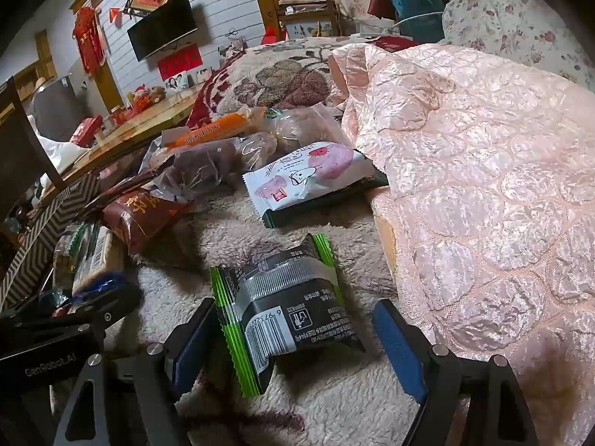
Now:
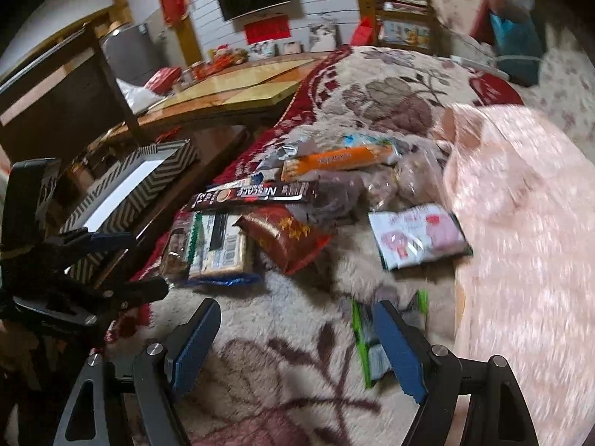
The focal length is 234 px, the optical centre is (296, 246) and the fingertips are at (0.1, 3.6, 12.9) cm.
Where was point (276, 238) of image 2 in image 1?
[123, 218]
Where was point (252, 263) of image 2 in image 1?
[123, 262]
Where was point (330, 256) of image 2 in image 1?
[194, 230]
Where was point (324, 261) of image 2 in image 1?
[188, 238]
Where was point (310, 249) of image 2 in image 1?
[160, 222]
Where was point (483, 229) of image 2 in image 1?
[389, 140]
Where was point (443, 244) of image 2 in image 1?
[333, 169]
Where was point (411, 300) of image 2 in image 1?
[300, 246]
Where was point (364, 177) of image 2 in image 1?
[235, 142]
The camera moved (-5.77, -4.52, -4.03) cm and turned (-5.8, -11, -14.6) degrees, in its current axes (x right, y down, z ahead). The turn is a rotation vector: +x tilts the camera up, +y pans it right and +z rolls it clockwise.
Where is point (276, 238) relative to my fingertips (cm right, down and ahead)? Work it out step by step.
Same point in image 1: (123, 218)
Lens distortion: too large to triangulate
Depth ≈ 16.3 cm
Right of the camera = (x − centre x) × depth ÷ focal length = (276 − 296) × 16.3 ÷ 234 = -1.4 cm
Down from the camera = (y − centre y) × depth ÷ focal length = (238 − 246) × 16.3 ÷ 234 = -0.6 cm
From the fingertips = (right, down, depth) − fingertips = (-1.4, -0.6, 16.3) − (0.1, 3.6, 12.9) = (-1.5, -4.2, 3.4) cm
Would the fingertips close on that exact spot? no
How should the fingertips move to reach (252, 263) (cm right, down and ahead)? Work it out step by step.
Same point in image 1: (123, 262)
Lens distortion: too large to triangulate
Depth ≈ 19.0 cm
Right of the camera = (x − centre x) × depth ÷ focal length = (252 − 296) × 19.0 ÷ 234 = -3.6 cm
Down from the camera = (y − centre y) × depth ÷ focal length = (263 − 246) × 19.0 ÷ 234 = 1.4 cm
From the fingertips = (right, down, depth) − fingertips = (-3.6, 1.4, 19.0) − (0.1, 3.6, 12.9) = (-3.7, -2.2, 6.1) cm
Would the fingertips close on that exact spot? no
